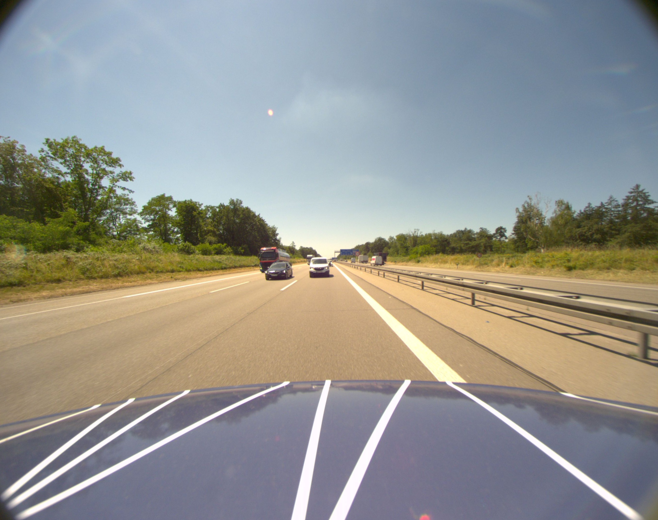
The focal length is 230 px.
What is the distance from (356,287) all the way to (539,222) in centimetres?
6155

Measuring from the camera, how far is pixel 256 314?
7364 millimetres

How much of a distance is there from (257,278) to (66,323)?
15.2 metres

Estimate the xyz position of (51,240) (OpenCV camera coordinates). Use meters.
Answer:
(-25.56, -1.74, 21.56)

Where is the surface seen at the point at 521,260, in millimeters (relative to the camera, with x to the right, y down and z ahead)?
(25702, 139, 31548)

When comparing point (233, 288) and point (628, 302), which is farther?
point (233, 288)

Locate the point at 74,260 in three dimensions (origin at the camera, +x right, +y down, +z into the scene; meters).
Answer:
(-17.43, 0.04, 15.97)

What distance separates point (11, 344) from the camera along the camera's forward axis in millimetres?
5220

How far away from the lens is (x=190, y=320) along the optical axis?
695 centimetres

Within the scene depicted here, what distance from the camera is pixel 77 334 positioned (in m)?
5.79

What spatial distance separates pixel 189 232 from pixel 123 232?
56.0 feet

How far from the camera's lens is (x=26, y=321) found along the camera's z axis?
755 cm

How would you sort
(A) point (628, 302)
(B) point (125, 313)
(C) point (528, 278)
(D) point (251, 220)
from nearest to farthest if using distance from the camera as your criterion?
1. (B) point (125, 313)
2. (A) point (628, 302)
3. (C) point (528, 278)
4. (D) point (251, 220)

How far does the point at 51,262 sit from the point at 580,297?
29219mm

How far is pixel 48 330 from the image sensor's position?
20.7 feet

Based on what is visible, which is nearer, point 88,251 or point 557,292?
point 557,292

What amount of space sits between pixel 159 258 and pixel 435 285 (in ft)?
87.8

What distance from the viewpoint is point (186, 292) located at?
13.7 m

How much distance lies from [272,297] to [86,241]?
24.1 metres

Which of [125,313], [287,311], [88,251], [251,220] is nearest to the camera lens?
[287,311]

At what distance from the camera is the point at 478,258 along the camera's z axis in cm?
4137

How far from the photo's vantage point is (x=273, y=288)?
14.4 m

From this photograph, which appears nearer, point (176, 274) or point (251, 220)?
point (176, 274)
